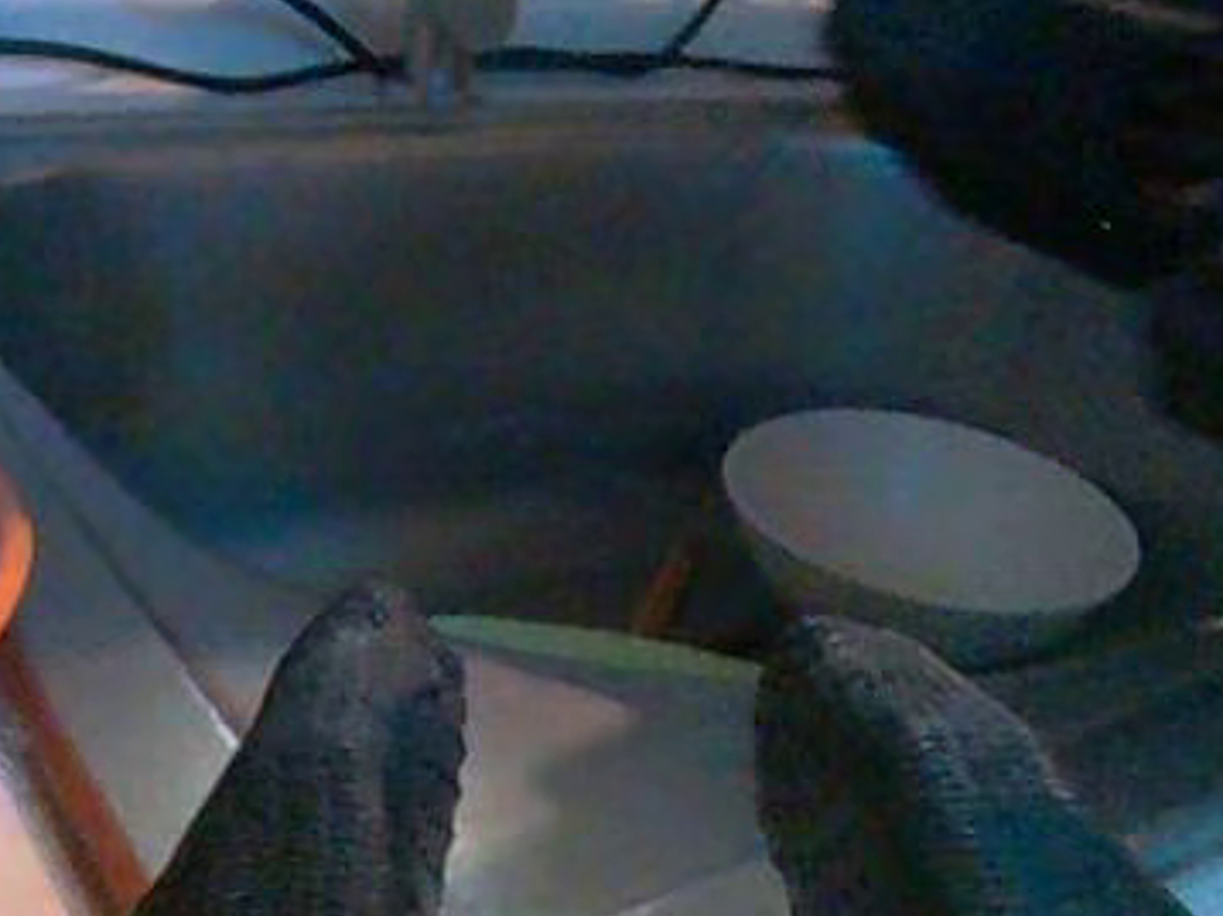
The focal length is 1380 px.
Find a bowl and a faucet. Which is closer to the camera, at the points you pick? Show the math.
Bowl: pixel (910, 524), depth ~ 56.1 cm
Faucet: pixel (462, 5), depth ~ 50.2 cm
Comparison: 50.2 < 56.1
Closer to the camera: faucet
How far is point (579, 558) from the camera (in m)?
0.583
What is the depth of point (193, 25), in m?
0.524
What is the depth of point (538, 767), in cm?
15.5
